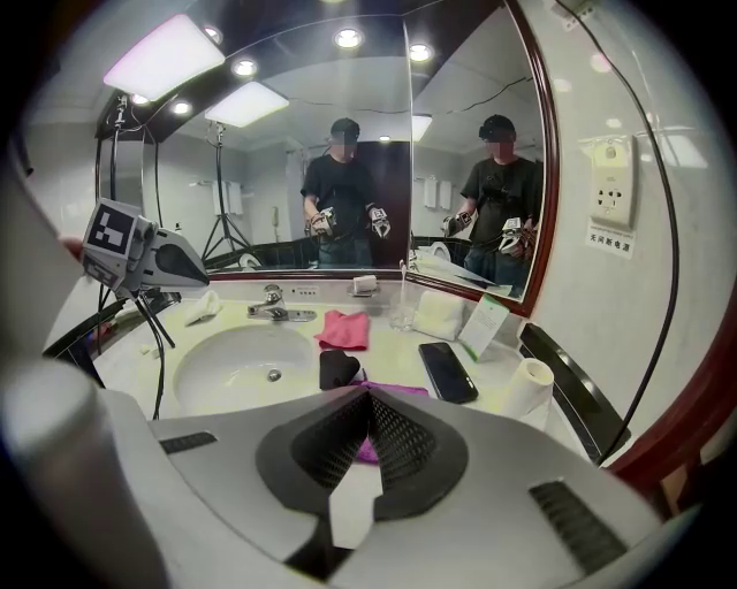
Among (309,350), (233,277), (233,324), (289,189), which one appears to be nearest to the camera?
(309,350)

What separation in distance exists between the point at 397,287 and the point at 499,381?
1.318ft

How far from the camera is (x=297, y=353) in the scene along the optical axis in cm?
42.6

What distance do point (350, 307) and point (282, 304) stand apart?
23.7 centimetres

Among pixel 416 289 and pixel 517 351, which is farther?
pixel 416 289

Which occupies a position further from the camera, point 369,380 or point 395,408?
point 369,380

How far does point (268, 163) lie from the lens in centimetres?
152.0

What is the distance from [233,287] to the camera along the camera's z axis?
2.078 ft

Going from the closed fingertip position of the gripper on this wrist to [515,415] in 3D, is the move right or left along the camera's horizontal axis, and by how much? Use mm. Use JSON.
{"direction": "right", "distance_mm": 259}

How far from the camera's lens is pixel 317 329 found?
0.499 meters

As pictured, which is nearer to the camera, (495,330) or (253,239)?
(495,330)

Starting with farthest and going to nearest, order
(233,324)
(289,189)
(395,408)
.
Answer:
1. (289,189)
2. (233,324)
3. (395,408)

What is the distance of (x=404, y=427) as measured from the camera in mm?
71

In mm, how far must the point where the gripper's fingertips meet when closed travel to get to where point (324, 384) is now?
250

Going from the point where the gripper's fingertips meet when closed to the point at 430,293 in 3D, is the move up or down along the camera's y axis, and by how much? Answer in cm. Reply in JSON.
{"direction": "up", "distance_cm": 6.8}

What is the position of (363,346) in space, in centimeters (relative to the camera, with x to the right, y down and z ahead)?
(-1.9, 12.2, 43.0)

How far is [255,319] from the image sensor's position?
1.778 feet

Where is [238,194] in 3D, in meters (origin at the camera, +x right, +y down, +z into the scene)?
(-1.499, -1.185, 1.512)

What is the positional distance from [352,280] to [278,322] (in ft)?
0.949

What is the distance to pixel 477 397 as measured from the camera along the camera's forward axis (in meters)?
0.280

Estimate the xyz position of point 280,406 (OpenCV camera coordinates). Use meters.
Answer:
(-0.044, 0.053, 0.071)

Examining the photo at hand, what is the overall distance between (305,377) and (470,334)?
407 millimetres

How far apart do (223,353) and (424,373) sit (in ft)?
1.978

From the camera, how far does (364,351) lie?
415 millimetres

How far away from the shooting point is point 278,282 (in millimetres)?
612

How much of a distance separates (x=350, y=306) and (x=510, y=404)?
0.533 meters

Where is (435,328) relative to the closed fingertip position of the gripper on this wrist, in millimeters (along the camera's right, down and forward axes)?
(187, 29, 353)
